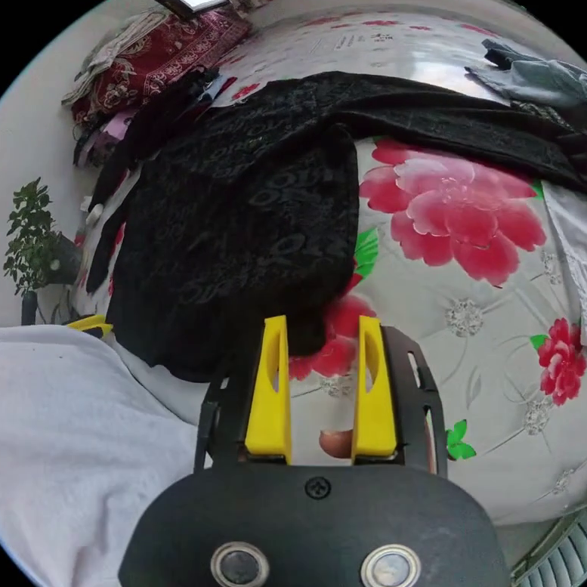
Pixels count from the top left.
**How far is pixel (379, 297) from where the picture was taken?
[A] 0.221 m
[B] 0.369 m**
A

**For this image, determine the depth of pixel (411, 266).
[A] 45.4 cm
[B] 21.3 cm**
B

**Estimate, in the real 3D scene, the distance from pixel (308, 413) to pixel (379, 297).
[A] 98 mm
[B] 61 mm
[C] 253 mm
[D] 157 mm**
D

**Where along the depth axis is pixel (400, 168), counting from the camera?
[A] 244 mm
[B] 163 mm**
A

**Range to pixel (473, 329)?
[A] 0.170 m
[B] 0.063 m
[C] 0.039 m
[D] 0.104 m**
A

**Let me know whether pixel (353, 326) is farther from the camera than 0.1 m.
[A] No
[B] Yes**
B

